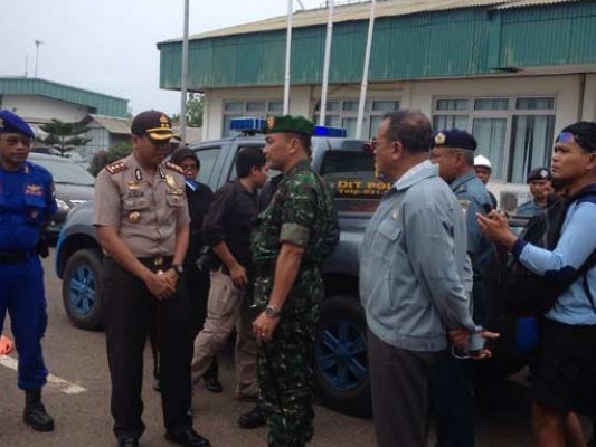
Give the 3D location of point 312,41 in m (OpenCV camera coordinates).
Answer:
(0.32, -4.00, 15.97)

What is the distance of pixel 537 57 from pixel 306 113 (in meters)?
6.73

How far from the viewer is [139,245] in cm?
408

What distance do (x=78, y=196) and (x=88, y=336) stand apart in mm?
5688

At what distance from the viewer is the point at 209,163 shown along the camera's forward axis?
19.5 ft

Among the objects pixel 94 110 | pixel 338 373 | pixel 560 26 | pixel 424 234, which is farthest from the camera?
pixel 94 110

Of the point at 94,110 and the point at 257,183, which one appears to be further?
the point at 94,110

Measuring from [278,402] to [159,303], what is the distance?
0.95 metres

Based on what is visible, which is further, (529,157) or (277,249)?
(529,157)

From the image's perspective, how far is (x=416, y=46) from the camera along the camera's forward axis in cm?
1405

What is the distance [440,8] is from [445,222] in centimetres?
1180

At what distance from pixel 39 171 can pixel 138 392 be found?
60.5 inches

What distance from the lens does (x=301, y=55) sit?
53.2 ft

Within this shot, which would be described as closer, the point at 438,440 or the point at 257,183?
the point at 438,440

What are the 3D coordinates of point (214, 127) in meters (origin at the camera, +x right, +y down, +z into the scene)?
(-2.32, -2.64, 20.10)

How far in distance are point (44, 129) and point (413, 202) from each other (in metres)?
36.2

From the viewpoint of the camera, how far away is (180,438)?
13.9ft

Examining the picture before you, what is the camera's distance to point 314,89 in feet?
56.4

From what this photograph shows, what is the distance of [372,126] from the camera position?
1625 cm

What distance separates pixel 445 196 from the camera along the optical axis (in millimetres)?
2946

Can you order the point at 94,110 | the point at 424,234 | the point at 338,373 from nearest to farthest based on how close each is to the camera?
1. the point at 424,234
2. the point at 338,373
3. the point at 94,110

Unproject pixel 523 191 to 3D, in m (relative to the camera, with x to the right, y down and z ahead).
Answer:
(4.23, -0.60, 13.41)

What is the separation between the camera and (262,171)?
5043 millimetres
